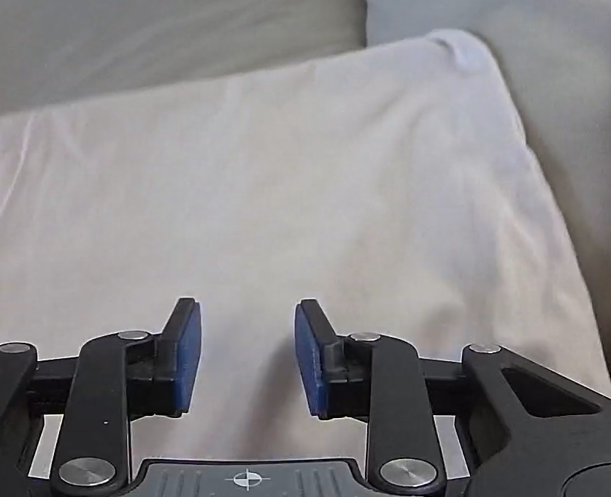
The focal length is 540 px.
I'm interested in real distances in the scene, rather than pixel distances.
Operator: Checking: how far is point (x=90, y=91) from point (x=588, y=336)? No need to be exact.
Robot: Taking depth into account, point (x=90, y=91) and point (x=588, y=336) are 304 millimetres apart.
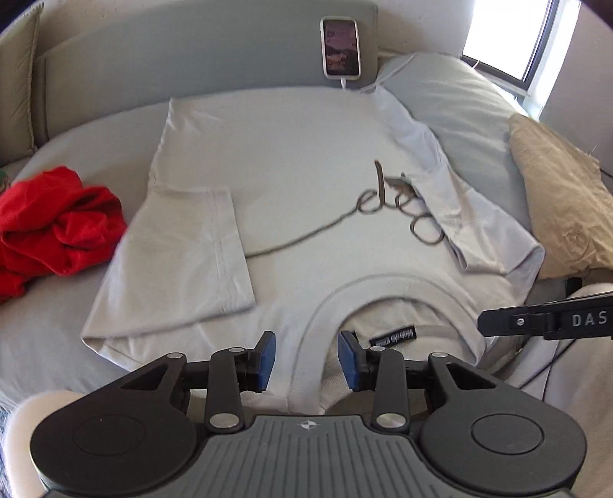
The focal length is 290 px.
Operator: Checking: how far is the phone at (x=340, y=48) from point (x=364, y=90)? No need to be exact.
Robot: Taking depth into account, the phone at (x=340, y=48) and point (x=364, y=90) are 117 millimetres apart.
